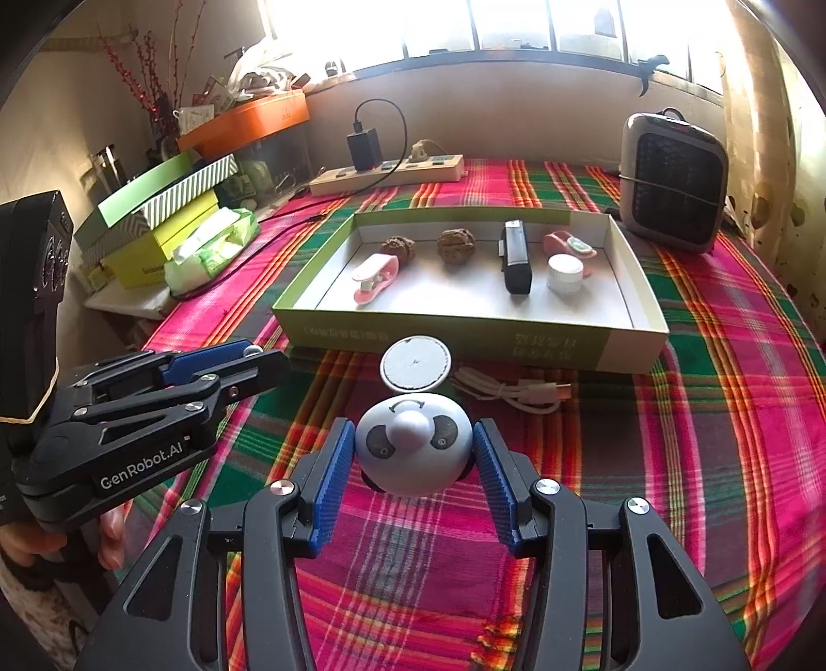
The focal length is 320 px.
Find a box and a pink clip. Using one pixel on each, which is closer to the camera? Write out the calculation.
Box: at (615, 294), depth ≈ 20.1 cm
Pink clip: at (377, 273), depth ≈ 24.2 cm
Depths: 20.1 < 24.2
Closer: box
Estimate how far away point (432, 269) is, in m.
0.256
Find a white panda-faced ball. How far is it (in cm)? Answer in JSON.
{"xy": [414, 441], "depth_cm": 10.8}
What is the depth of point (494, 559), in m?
0.110
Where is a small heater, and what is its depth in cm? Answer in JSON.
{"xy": [658, 178], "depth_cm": 19.6}
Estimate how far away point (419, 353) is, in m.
0.155
